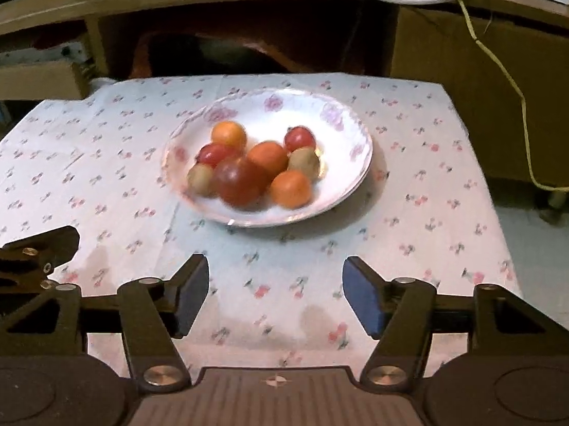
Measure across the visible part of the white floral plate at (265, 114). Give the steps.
Physical size ≈ 17.7 cm
Opposite edges: (162, 158), (371, 158)
Apparent size = 371 - 162 = 209 px
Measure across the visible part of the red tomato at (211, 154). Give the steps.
Physical size ≈ 3.1 cm
Opposite edges: (197, 162), (230, 146)
Apparent size = sqrt((230 - 197)^2 + (162 - 146)^2) = 37 px
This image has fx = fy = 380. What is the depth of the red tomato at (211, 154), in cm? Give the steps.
Distance from the camera = focal length * physical size / apparent size = 380 * 3.1 / 37 = 31.8 cm
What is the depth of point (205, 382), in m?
0.054
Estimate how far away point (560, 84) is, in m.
0.398
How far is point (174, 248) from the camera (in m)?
0.288
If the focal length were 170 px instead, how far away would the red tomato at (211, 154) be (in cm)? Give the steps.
Distance from the camera = focal length * physical size / apparent size = 170 * 3.1 / 37 = 14.2 cm
